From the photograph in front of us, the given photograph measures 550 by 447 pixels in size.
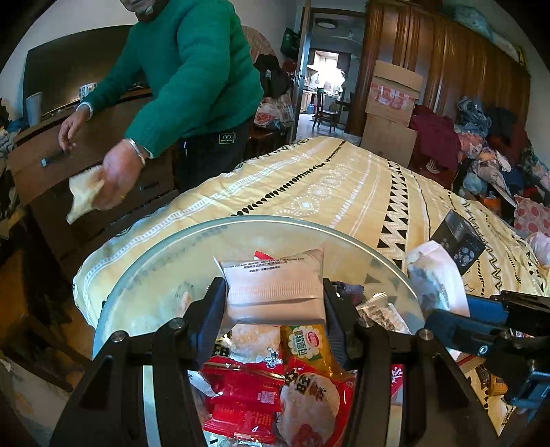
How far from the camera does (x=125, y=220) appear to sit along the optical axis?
873 mm

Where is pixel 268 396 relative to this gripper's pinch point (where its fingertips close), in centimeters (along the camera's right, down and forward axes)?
(-0.4, 11.2, 1.2)

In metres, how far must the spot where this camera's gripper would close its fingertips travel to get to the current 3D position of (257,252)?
0.153

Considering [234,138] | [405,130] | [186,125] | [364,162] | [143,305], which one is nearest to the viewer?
[143,305]

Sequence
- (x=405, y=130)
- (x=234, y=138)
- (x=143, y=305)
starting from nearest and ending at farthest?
(x=143, y=305)
(x=234, y=138)
(x=405, y=130)

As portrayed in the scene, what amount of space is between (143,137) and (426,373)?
39.7cm

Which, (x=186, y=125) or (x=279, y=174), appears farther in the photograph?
(x=279, y=174)

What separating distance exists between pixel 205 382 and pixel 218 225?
0.592 ft

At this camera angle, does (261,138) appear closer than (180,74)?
No

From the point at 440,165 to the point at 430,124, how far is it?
0.333 metres

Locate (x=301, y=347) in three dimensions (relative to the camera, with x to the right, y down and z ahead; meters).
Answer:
(0.027, 0.116, 0.183)

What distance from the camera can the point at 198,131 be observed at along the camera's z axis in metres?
0.536

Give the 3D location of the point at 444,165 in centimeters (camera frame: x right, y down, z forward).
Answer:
(130.3, -48.1, 116.3)

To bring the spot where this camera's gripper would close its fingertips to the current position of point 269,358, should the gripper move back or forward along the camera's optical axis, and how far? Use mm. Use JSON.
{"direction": "forward", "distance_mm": 30}

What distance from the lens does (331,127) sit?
399.5 centimetres

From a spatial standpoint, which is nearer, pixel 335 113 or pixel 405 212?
pixel 405 212

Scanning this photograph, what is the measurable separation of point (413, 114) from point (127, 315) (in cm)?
194.3

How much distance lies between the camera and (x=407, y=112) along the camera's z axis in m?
1.221

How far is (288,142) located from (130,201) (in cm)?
164.2

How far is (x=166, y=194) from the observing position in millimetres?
1053

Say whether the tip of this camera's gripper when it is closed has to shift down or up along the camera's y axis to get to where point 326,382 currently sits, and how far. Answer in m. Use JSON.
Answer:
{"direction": "down", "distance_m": 0.090}

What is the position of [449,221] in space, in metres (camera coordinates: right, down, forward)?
(0.357, -0.014, 0.317)

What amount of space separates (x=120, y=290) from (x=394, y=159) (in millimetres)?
1745

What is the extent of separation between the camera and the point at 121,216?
2.771ft

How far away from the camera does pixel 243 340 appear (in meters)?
0.163

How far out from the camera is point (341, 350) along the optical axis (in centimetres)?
6.7

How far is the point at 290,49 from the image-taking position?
1.818m
